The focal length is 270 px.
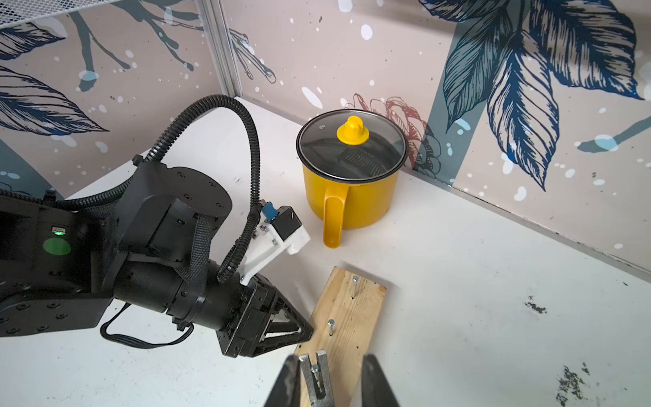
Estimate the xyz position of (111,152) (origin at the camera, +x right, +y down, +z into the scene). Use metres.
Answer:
(-0.484, -0.106, 0.626)

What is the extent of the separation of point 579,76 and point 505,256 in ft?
0.841

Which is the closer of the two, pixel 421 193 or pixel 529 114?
pixel 529 114

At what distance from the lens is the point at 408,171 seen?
23.27 inches

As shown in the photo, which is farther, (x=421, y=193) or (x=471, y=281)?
(x=421, y=193)

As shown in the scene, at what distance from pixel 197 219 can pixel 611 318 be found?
1.813 ft

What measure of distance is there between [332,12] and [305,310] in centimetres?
49.7

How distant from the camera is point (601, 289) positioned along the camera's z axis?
1.305 feet

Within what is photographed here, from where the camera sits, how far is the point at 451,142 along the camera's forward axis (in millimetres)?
519

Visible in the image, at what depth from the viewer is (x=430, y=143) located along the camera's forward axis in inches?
21.52

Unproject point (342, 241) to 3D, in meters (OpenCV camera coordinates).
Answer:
(0.029, 0.060, 0.459)

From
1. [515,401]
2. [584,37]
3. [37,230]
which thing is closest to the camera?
[37,230]

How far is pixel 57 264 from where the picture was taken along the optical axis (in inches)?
7.44

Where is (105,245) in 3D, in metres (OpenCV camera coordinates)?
(-0.176, 0.032, 0.218)

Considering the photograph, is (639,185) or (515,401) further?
(639,185)

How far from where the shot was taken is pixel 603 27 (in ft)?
1.081

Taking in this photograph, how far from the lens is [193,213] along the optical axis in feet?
0.686

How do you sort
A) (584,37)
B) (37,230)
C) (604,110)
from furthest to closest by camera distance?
(604,110), (584,37), (37,230)

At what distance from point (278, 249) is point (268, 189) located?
0.254m

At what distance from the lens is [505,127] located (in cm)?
45.1

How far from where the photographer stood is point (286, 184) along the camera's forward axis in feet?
1.783

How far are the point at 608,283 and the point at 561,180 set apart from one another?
163 mm

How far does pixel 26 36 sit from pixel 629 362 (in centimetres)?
100.2
